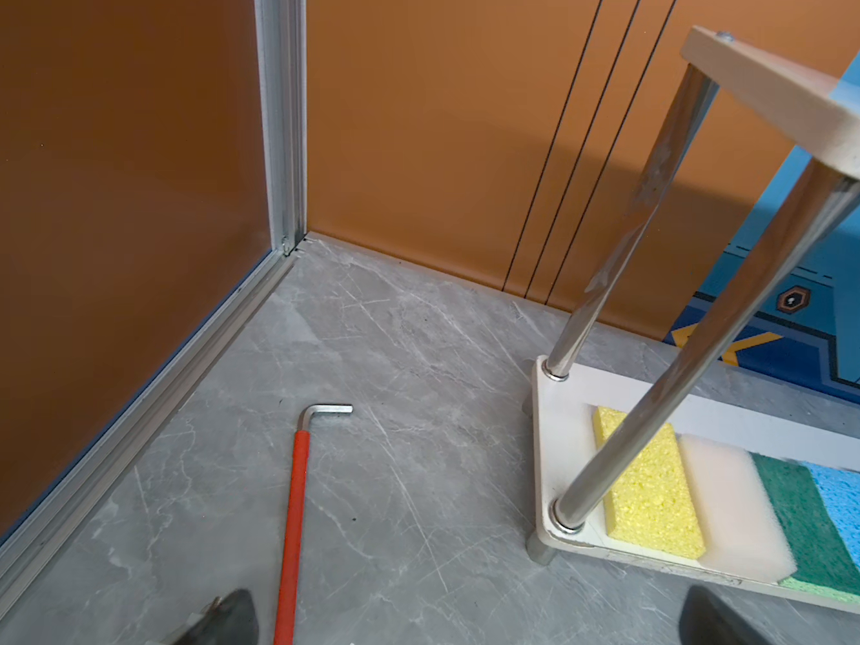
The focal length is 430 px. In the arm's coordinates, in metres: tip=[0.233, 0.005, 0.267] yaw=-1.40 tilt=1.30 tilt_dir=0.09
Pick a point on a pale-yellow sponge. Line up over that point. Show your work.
Pale-yellow sponge: pixel (651, 513)
Spot straight below the gripper: below the picture
Gap right in the picture ≈ 0.194 m
Gap up in the picture ≈ 0.140 m
Picture right, in the arm's axes = (cos(yaw), sin(yaw)) = (cos(-1.40), sin(-1.40)) = (0.170, -0.985)
Picture up, in the arm's axes = (-sin(yaw), cos(yaw)) = (0.985, 0.170)
Move = gap right × picture right + gap up × picture up = 0.194 × (0.170, -0.985) + 0.140 × (0.985, 0.170) = (0.171, -0.167) m
Goal = tip + move = (0.233, 0.005) + (0.171, -0.167) = (0.404, -0.162) m
Distance to move = √(0.171² + (-0.167)²) = 0.239 m
Lined up already (within 0.02 m)? 0.239 ≥ 0.02, so no
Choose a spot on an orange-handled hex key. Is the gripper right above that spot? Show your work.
Orange-handled hex key: pixel (289, 578)
Spot straight below the gripper: below the picture
Gap right in the picture ≈ -0.071 m
Gap up in the picture ≈ 0.096 m
Picture right, in the arm's axes = (cos(yaw), sin(yaw)) = (cos(-1.40), sin(-1.40)) = (0.170, -0.985)
Picture up, in the arm's axes = (-sin(yaw), cos(yaw)) = (0.985, 0.170)
Move = gap right × picture right + gap up × picture up = -0.071 × (0.170, -0.985) + 0.096 × (0.985, 0.170) = (0.082, 0.086) m
Goal = tip + move = (0.233, 0.005) + (0.082, 0.086) = (0.315, 0.091) m
Distance to move = √(0.082² + 0.086²) = 0.119 m
Lined up (within 0.02 m)? 0.119 ≥ 0.02, so no
